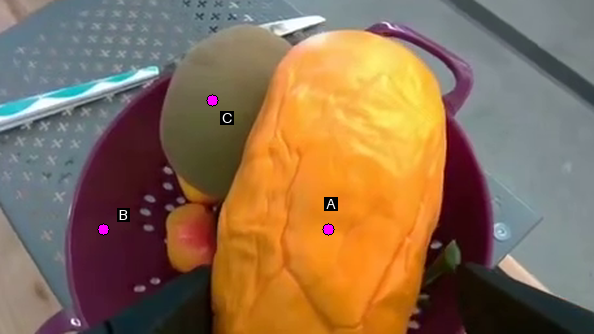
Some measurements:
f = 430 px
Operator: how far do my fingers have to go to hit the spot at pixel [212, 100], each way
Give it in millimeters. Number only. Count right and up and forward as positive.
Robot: -41, 42, 44
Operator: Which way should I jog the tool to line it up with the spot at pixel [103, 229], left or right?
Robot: left
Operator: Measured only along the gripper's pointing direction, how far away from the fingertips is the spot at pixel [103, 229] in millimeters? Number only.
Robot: 54
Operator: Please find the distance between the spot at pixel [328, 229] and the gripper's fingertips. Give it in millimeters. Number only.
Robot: 28
